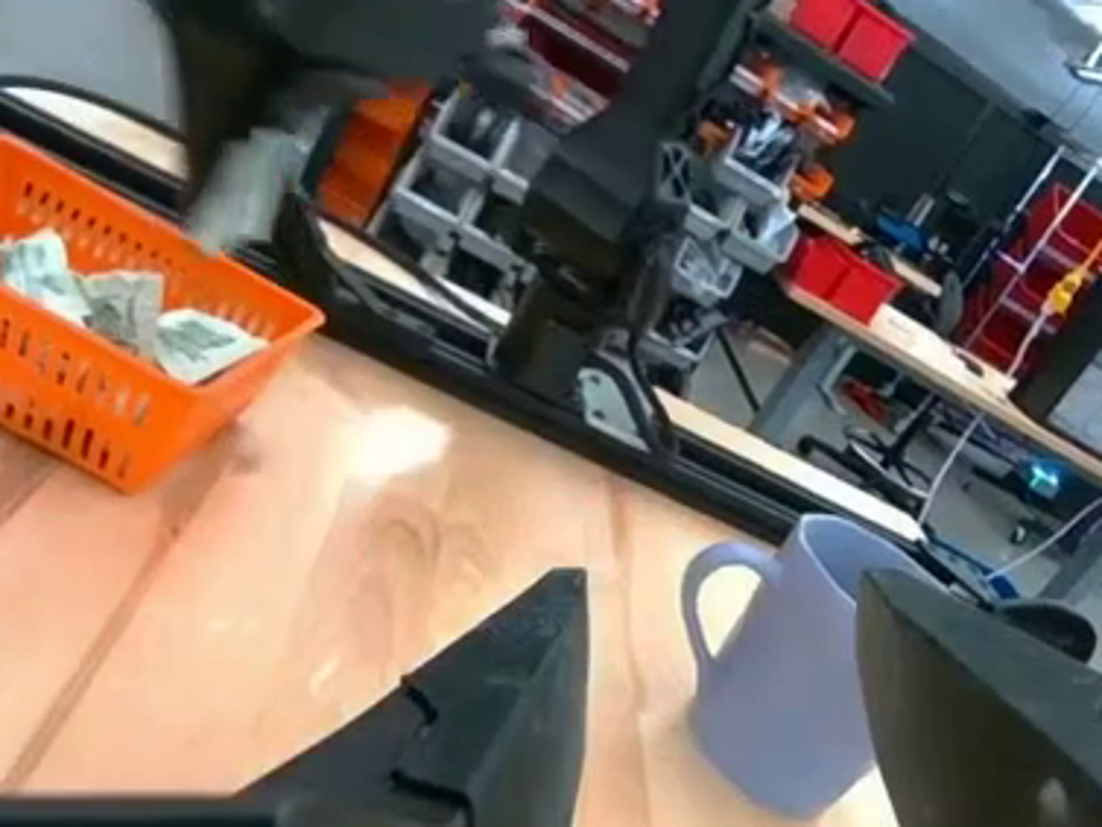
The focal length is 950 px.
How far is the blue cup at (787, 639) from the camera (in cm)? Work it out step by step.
True span: about 11.5 cm
Endpoints: (744, 794), (822, 515)
Span in the image = sqrt((822 - 744)^2 + (794 - 515)^2) = 290 px
Distance from the camera = focal length * true span / span in the image = 950 * 11.5 / 290 = 37.7 cm
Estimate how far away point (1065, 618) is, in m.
0.660
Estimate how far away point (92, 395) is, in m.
0.315
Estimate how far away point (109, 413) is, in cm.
31.7
